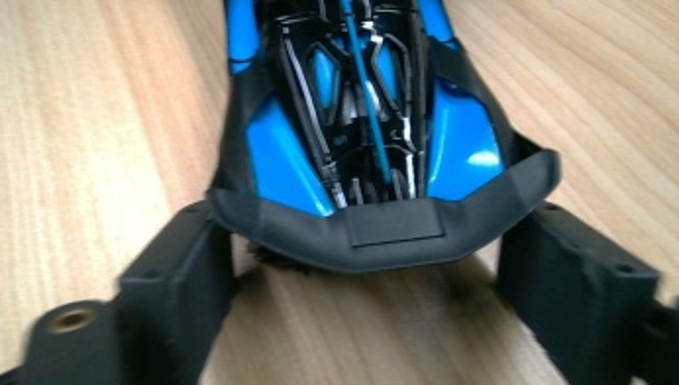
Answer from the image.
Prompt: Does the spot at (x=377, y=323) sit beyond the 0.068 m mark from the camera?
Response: yes

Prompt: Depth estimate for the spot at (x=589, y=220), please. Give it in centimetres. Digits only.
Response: 11.8

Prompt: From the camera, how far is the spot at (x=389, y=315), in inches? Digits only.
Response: 4.1

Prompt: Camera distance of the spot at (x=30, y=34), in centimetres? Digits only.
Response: 14.5

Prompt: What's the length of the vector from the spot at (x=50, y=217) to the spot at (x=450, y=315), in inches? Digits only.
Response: 4.2

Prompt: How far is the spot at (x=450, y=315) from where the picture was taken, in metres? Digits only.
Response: 0.104

